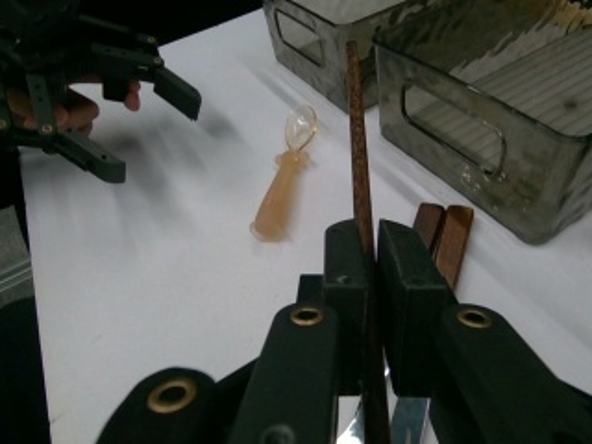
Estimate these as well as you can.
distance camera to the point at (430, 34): 11 inches
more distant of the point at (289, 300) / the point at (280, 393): The point at (289, 300)
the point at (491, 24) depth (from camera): 12 inches
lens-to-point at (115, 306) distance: 10 inches
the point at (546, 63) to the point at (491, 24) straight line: 3 inches
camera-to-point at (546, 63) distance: 13 inches
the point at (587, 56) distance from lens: 13 inches
